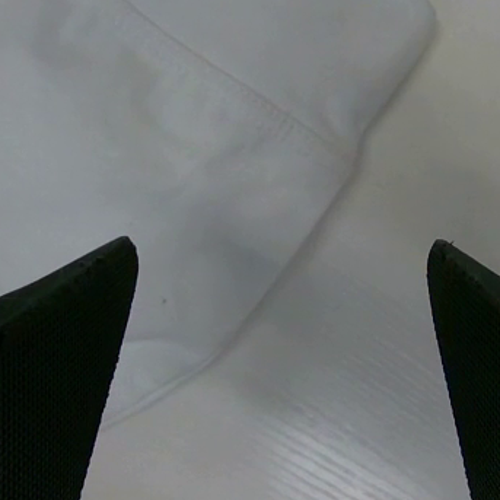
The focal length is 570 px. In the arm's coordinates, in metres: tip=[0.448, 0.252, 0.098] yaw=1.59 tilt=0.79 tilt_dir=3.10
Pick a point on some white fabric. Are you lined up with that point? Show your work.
White fabric: pixel (96, 37)
Going straight down, the gripper lands at: (277, 210)
Error right in the image ≈ -0.068 m
Error up in the image ≈ 0.066 m
Image right, in the arm's axes = (cos(yaw), sin(yaw)) = (cos(1.59), sin(1.59)) = (-0.019, 1.000)
Image up, in the arm's axes = (-sin(yaw), cos(yaw)) = (-1.000, -0.019)
Move = error right × image right + error up × image up = -0.068 × (-0.019, 1.000) + 0.066 × (-1.000, -0.019) = (-0.065, -0.069) m
Target = tip + move = (0.448, 0.252) + (-0.065, -0.069) = (0.383, 0.183) m
Distance to move = √((-0.065)² + (-0.069)²) = 0.095 m
Lined up (within 0.02 m)? 0.095 ≥ 0.02, so no
